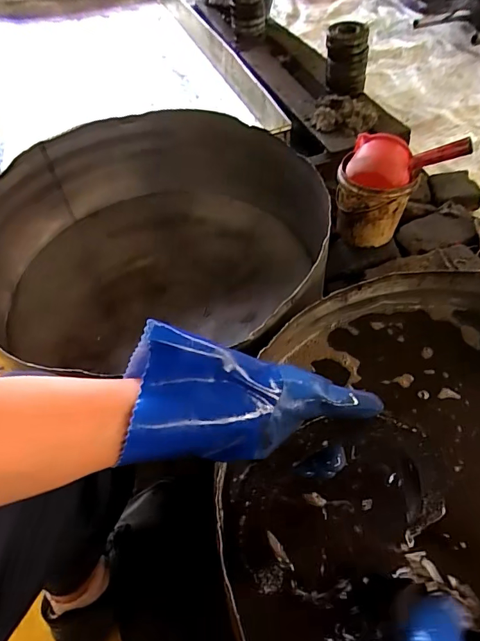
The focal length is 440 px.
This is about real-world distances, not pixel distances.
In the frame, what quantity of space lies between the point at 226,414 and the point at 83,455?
4.50 inches

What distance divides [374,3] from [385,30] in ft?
1.27

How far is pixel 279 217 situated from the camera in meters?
0.91

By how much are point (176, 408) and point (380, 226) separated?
0.83 meters

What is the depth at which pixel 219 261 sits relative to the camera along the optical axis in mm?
927

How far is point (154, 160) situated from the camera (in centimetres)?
96.4

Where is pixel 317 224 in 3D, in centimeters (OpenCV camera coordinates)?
(14.9, -18.4, 83.5)

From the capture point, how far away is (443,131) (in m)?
1.41

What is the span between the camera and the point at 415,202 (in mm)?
1181

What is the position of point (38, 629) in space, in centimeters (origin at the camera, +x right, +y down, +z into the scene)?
(-32.1, 49.3, 69.6)

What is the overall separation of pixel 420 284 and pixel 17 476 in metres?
0.53

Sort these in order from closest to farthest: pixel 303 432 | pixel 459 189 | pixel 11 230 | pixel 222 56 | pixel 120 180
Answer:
pixel 303 432 < pixel 11 230 < pixel 120 180 < pixel 459 189 < pixel 222 56

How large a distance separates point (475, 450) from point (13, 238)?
0.83 m

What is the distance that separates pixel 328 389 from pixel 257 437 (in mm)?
76

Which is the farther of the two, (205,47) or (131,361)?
(205,47)

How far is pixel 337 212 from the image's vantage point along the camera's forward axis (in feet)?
3.63

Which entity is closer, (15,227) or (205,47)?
(15,227)

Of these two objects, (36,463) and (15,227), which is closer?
(36,463)

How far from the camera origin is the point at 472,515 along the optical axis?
18.33 inches

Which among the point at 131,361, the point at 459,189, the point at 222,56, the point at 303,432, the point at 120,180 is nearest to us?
the point at 131,361

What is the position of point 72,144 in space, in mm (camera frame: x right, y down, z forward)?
(-341, -358, 890)

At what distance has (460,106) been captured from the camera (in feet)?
4.95

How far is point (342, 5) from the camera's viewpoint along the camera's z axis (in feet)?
6.83
